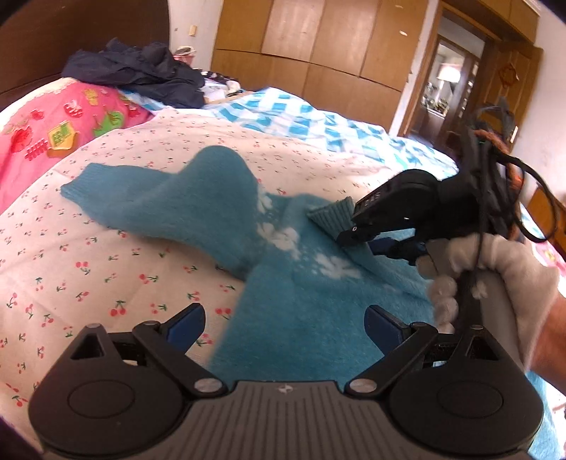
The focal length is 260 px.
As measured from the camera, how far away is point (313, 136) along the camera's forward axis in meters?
0.670

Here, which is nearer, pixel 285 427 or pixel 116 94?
pixel 285 427

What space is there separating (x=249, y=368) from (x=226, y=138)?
1.507 ft

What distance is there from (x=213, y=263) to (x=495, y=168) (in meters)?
0.248

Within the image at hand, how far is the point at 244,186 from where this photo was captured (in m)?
0.297

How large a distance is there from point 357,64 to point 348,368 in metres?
2.199

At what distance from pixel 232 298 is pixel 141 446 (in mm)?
187

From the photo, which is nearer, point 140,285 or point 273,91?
point 140,285

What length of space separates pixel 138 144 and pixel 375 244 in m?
0.428

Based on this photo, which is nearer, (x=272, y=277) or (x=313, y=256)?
(x=272, y=277)

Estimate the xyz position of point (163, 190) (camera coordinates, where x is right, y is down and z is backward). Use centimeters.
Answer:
(-12.4, -5.7, -24.4)

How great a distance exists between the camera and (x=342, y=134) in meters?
0.763

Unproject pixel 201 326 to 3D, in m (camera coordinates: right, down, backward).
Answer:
(-0.044, 0.042, -0.129)

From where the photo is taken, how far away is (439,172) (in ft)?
2.359

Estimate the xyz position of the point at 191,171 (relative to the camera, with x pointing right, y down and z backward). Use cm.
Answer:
(-10.0, -7.9, -26.0)

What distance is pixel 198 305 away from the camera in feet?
0.416

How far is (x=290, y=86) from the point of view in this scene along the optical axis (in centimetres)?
185.5

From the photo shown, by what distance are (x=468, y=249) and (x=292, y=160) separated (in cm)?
40.3

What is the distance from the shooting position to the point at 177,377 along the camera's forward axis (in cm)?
6.1

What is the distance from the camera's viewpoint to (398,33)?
4.721ft

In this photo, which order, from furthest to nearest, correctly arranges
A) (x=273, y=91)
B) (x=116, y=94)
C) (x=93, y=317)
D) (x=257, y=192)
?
(x=273, y=91) > (x=116, y=94) > (x=257, y=192) > (x=93, y=317)

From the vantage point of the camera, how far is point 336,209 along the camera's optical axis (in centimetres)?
29.1

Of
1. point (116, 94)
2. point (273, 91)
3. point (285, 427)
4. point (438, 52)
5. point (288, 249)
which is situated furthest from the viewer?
point (438, 52)
